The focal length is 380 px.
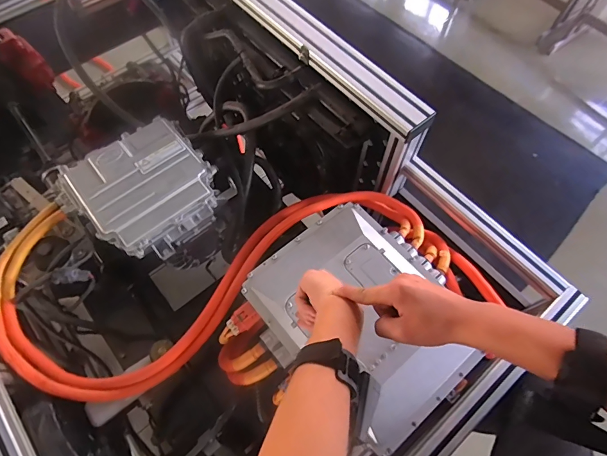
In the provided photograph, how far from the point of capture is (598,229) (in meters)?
1.489

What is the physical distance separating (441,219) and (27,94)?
143.0cm

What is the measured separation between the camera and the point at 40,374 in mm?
752

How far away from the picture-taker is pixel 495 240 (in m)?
0.796

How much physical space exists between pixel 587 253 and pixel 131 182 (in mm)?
1625

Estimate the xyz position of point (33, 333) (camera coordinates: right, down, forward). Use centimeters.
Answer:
(-81.9, 32.0, 115.0)

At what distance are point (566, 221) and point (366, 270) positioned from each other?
1296mm

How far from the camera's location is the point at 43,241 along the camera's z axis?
855 mm

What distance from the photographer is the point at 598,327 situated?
1546 mm

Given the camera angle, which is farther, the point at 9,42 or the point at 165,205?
the point at 9,42

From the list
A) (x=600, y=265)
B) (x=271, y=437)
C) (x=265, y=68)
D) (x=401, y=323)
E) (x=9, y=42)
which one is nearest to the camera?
(x=271, y=437)

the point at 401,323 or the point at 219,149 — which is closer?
the point at 401,323

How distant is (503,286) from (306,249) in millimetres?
489

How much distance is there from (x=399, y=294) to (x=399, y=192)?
63.8cm

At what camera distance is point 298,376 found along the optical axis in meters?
0.359

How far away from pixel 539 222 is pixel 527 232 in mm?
79

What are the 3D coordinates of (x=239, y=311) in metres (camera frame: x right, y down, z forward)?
(-0.124, 0.161, 0.732)

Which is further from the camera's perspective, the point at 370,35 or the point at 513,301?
the point at 370,35

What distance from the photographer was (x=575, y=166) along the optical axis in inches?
63.79

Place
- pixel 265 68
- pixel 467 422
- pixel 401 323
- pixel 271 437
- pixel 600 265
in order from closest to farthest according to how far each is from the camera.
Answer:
1. pixel 271 437
2. pixel 401 323
3. pixel 467 422
4. pixel 265 68
5. pixel 600 265

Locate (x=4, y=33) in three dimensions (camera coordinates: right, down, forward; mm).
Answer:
(-963, -626, 1226)

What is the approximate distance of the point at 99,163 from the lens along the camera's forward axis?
85.9 cm

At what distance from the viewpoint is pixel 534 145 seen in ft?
5.639
